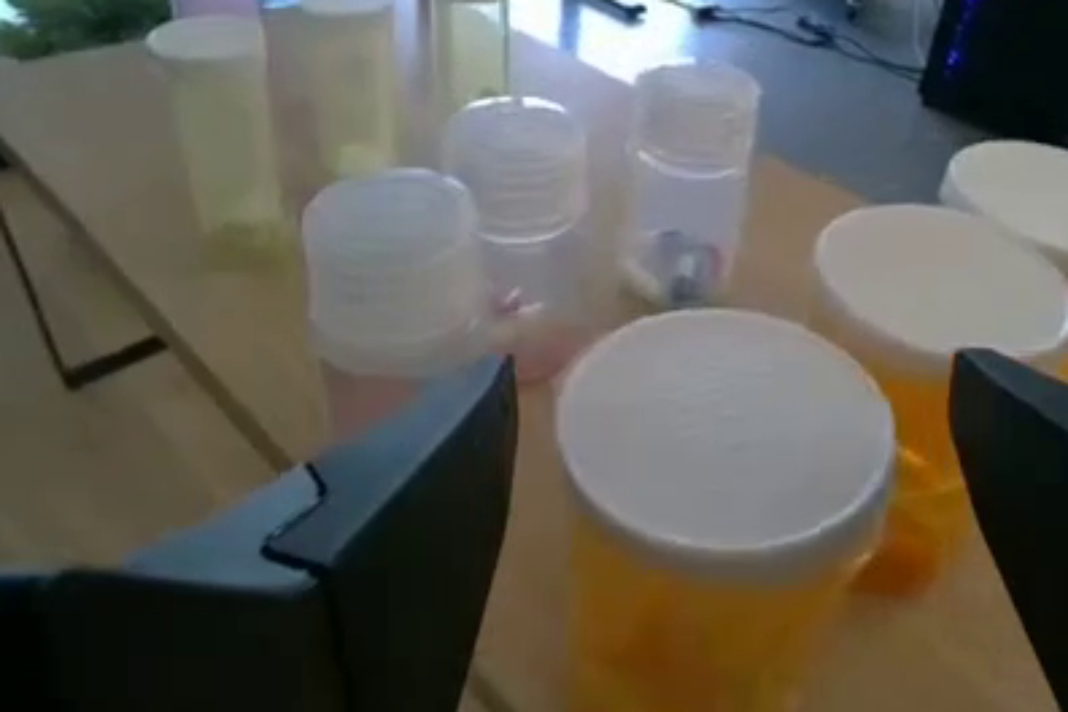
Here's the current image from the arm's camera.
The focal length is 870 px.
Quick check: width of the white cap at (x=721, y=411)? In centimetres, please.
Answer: I'd estimate 4.2 centimetres.
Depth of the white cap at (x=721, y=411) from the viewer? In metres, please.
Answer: It's about 0.111 metres away.
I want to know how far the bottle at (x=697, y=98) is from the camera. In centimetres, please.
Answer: Approximately 21.5 centimetres.
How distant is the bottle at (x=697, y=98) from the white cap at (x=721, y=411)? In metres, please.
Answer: About 0.118 metres, straight-line.
